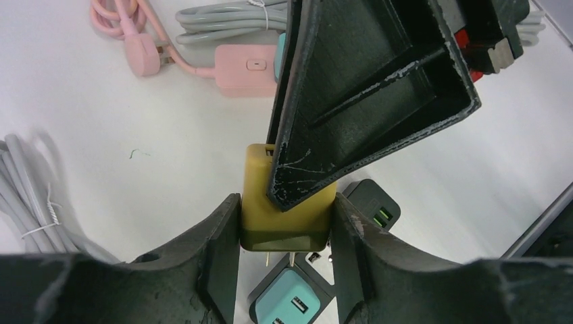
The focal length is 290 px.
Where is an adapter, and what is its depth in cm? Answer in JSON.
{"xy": [243, 61], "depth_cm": 27.2}
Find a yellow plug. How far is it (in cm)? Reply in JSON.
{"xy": [293, 231], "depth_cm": 12.7}
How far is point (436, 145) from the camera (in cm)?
31.9
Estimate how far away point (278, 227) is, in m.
0.126
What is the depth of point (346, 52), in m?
0.095
